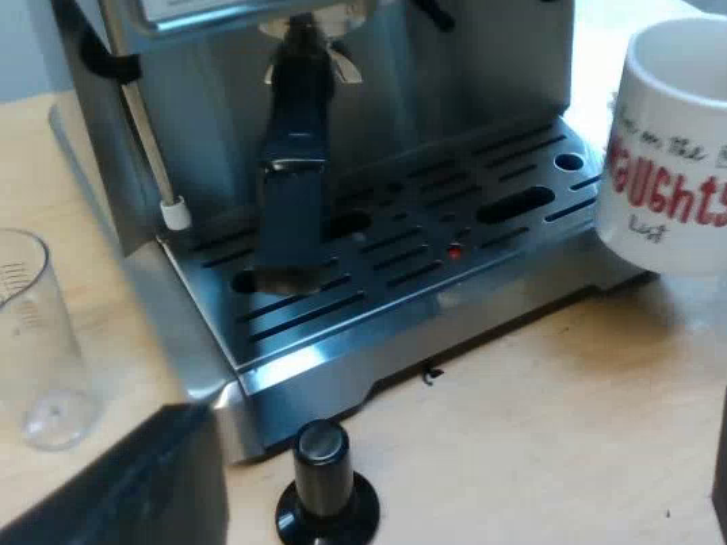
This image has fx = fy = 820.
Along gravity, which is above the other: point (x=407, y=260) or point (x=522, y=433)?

Point (x=407, y=260) is higher.

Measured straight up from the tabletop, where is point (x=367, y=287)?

Its height is 5.6 cm.

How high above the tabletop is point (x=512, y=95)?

Its height is 7.9 cm.

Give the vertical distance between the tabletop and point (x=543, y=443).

Its height is 0.0 cm.

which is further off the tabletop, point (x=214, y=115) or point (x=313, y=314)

Point (x=214, y=115) is higher.

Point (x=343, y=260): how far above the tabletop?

It's 5.6 cm up.

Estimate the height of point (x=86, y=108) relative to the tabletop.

Its height is 13.8 cm.

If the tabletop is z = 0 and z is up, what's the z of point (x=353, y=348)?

Its height is 5.4 cm.

